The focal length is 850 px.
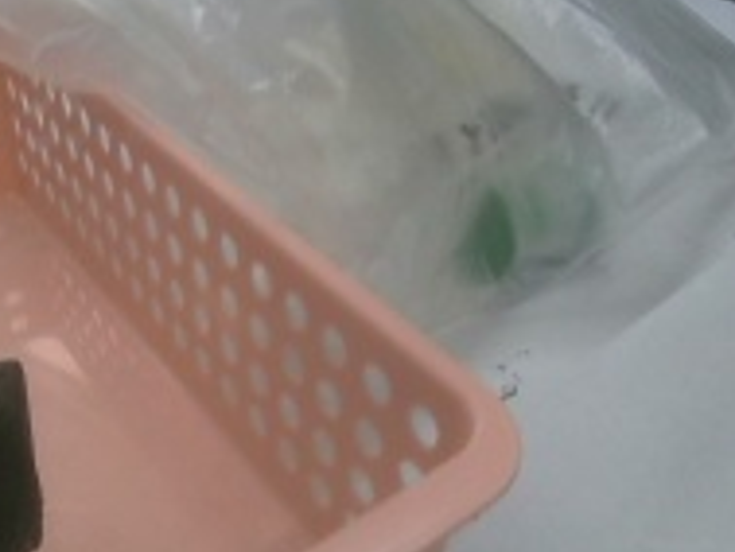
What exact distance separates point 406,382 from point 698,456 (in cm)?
13.6

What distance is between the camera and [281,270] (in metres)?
0.196

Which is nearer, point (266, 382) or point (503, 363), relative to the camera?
point (266, 382)

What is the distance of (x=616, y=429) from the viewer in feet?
0.881

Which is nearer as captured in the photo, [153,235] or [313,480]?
[313,480]

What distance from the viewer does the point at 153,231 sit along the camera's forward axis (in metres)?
0.251

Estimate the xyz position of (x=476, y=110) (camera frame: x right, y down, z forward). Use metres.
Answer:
(0.037, -0.056, 0.295)

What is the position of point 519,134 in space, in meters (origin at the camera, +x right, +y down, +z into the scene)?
(0.052, -0.049, 0.299)

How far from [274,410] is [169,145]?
3.04 inches

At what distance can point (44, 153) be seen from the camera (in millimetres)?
316

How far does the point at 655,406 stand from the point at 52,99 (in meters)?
0.229

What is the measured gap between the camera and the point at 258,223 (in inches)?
7.92

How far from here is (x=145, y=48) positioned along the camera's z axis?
0.851 ft

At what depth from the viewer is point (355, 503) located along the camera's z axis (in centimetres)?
19.9

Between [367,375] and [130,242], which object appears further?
[130,242]

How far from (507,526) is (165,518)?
96 mm

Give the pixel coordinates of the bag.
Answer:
[281,52]

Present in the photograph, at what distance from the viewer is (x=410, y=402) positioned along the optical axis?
170mm
